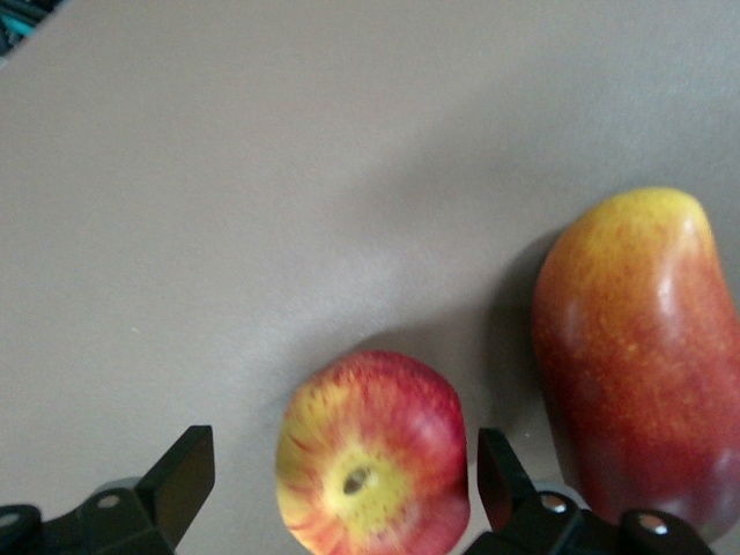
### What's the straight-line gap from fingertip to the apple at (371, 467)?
0.029 m

